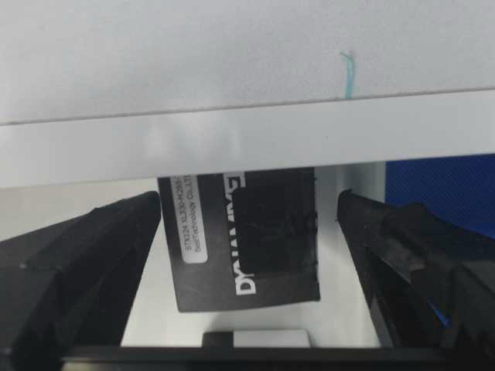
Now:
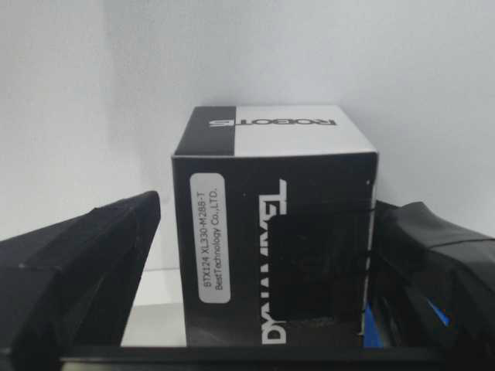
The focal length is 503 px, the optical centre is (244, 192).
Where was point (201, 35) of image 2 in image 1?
out of view
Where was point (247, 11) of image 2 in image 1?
out of view
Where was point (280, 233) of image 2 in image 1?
moved
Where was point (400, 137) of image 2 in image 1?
out of view
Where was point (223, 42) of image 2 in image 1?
out of view
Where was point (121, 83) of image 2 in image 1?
out of view
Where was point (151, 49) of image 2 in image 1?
out of view
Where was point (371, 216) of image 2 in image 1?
on the gripper
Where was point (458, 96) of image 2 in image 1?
out of view
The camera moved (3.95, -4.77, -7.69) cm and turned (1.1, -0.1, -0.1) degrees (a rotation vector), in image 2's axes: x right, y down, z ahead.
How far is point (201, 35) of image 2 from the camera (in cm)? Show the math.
Match in image 1: out of view, so can't triangulate
Estimated depth ≈ 15.9 cm
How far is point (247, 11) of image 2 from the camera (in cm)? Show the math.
Match in image 1: out of view, so can't triangulate
Estimated depth ≈ 15.6 cm
